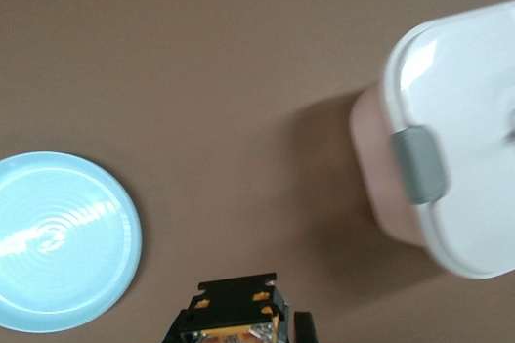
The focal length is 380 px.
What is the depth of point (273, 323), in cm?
12.3
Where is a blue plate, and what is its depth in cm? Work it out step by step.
Position in the image: (46, 229)
Opposite edges: (46, 152), (46, 331)
Apparent size = 331 - 152 = 179 px
Real size ≈ 18.4 cm
Distance = focal length × real size / apparent size = 380 × 18.4 / 179 = 39.1 cm
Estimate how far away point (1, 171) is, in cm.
38.4
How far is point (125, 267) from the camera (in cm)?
40.9
